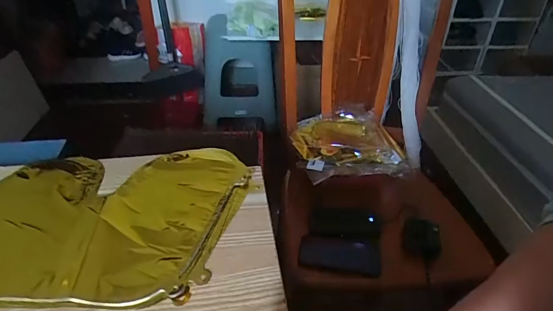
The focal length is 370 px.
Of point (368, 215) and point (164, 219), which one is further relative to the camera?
point (368, 215)

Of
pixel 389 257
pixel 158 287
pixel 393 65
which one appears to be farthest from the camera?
pixel 393 65

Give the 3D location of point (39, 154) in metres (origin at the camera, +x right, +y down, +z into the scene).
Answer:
(-0.326, -0.001, 0.507)

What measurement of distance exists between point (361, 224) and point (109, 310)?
0.614 m

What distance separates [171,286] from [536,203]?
5.900 ft

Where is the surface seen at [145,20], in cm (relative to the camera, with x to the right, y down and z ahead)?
(-66.5, -68.4, 187.8)

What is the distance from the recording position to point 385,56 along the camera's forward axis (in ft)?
3.507

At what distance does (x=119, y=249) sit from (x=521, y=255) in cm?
36.4

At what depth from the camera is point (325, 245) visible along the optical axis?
0.798 metres

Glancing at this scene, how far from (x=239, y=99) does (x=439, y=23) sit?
1150 mm

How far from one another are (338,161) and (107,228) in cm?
58.4

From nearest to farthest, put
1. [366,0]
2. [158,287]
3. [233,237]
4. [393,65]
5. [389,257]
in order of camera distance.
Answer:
1. [158,287]
2. [233,237]
3. [389,257]
4. [366,0]
5. [393,65]

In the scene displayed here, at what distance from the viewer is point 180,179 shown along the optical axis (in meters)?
0.436

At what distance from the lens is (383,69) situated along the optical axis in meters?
1.084

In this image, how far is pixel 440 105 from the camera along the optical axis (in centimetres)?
160.9

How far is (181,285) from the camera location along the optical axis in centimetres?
33.0

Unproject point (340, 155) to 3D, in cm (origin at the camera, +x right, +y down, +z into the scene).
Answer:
(15.1, 0.1, 87.1)

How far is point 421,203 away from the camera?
0.896m

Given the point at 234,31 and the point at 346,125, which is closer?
the point at 346,125

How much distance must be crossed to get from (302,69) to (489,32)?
55.73 inches

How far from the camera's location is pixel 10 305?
31.5 cm

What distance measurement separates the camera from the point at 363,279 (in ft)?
2.420

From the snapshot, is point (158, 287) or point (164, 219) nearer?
point (158, 287)
